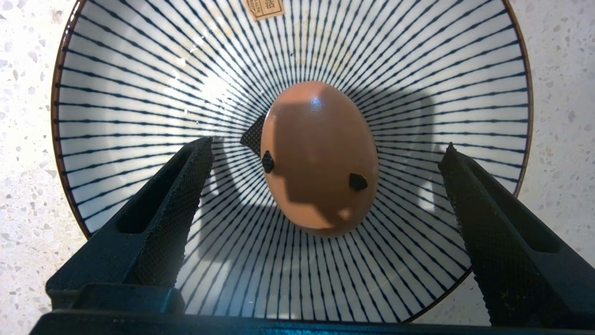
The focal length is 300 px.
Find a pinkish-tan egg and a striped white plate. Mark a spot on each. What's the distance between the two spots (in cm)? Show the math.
Pinkish-tan egg: at (318, 158), depth: about 9.7 cm
Striped white plate: at (116, 70), depth: about 11.4 cm
Difference in the image plane: about 8.4 cm
Depth difference = 11.4 - 9.7 = 1.7 cm
Distance = sqrt(difference in the image plane^2 + depth difference^2) = sqrt(8.4^2 + 1.7^2) = 8.6 cm
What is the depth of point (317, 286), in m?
0.142
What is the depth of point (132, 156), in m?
0.125
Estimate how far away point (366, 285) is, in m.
0.141
